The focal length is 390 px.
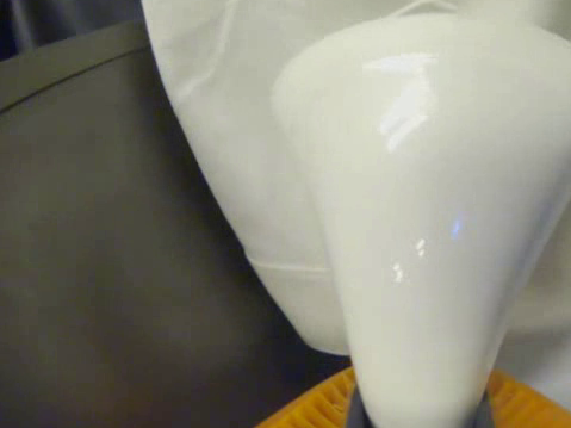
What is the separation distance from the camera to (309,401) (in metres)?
0.12

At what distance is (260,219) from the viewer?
0.19 meters

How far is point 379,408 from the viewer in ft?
0.34

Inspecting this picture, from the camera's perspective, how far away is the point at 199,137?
0.18 meters

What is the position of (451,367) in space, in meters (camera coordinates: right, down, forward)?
(0.044, 0.051, 0.096)

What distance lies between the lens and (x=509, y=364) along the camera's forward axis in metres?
0.16

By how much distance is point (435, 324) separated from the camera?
0.318 ft

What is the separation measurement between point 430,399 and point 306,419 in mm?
39

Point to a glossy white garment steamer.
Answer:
[430, 178]

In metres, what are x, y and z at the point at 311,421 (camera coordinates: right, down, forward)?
(0.002, 0.071, 0.104)

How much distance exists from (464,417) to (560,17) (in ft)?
0.52

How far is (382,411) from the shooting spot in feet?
0.34

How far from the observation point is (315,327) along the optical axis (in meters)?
0.20
